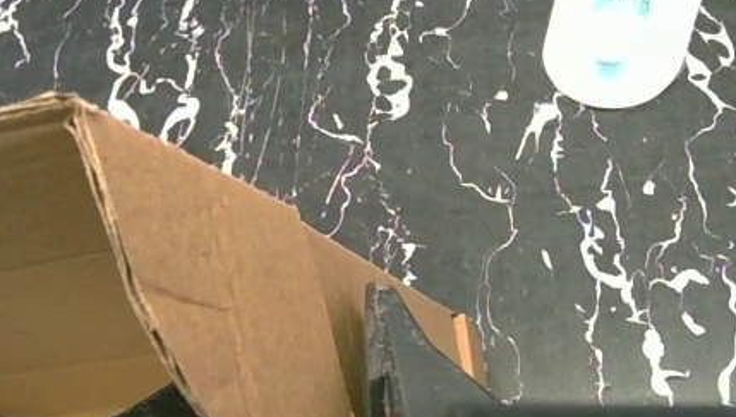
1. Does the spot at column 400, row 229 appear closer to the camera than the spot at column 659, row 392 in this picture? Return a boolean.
False
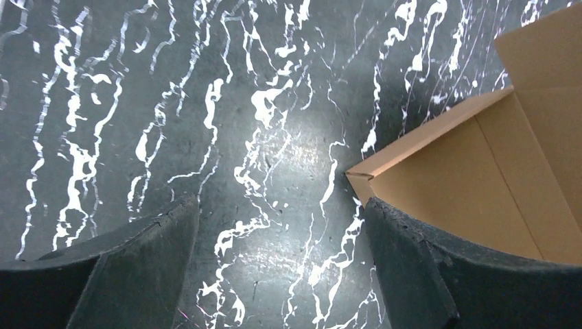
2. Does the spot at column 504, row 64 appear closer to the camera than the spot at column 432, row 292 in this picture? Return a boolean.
False
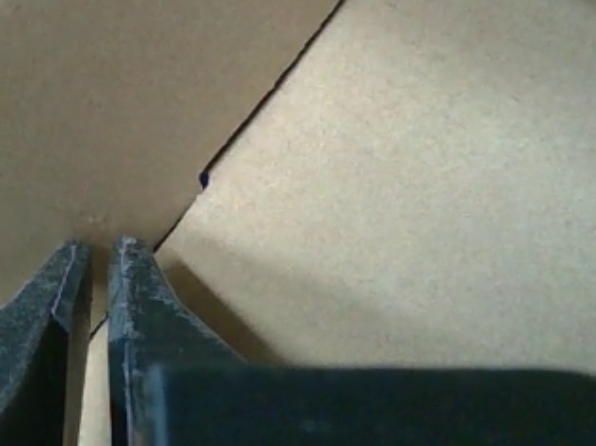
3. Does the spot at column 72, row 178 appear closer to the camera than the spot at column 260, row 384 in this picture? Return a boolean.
False
